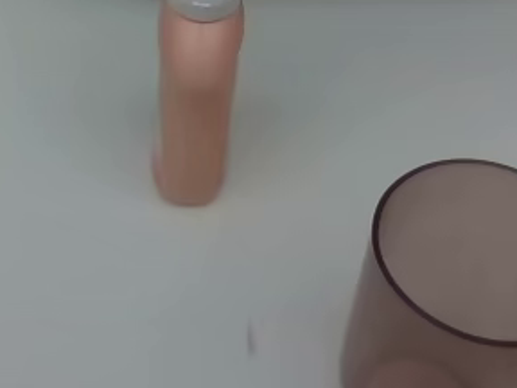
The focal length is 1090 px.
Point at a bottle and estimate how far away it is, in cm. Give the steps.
Location: (203, 13)
Opposite edges: (161, 66), (236, 69)
Size in the image = sqrt((236 - 161)**2 + (69 - 66)**2) = 75 px
True size ~ 2.9 cm
Distance from the camera = focal length * true size / size in the image = 1090 * 2.9 / 75 = 42.1 cm
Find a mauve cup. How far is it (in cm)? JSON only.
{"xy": [481, 275], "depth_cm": 39.2}
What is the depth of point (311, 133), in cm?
50.0
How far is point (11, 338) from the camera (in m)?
0.43
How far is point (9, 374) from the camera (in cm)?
41.8
